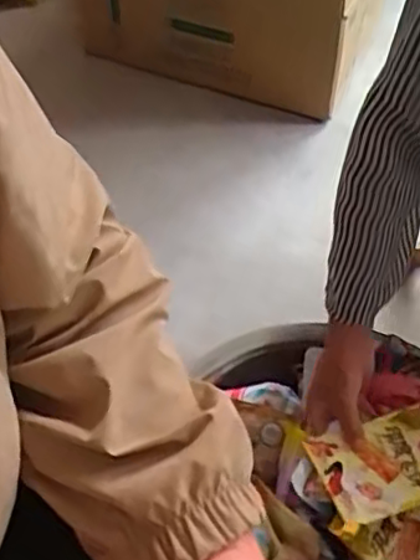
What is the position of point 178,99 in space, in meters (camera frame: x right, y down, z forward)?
(-0.068, -0.383, 1.507)

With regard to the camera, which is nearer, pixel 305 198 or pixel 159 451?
pixel 159 451

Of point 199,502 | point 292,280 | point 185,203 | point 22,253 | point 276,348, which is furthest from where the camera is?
point 185,203

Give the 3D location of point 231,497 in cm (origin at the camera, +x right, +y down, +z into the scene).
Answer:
(1.2, 11.2, 38.8)

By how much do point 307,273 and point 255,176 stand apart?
237mm

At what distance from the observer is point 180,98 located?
4.913 ft

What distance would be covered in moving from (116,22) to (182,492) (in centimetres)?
120.2

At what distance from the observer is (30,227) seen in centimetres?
34.1

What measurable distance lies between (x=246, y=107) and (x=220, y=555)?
114.3 centimetres

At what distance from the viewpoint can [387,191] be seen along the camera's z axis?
0.72 m

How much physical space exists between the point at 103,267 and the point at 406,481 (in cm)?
45.5

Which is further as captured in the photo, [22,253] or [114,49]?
[114,49]

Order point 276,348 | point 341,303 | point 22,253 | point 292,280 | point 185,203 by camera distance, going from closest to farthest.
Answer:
point 22,253, point 341,303, point 276,348, point 292,280, point 185,203

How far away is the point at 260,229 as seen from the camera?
1.28 meters

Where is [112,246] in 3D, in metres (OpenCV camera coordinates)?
(-0.059, -0.021, 0.442)

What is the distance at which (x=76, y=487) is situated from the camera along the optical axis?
397mm

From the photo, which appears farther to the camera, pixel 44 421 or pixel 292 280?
pixel 292 280

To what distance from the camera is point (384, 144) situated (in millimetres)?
681

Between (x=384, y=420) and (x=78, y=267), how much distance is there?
0.47 meters

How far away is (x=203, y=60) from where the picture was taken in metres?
1.37

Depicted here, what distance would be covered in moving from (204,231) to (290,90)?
31.8 centimetres

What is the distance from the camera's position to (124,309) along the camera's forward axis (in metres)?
0.42

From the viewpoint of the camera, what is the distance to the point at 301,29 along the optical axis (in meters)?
1.22
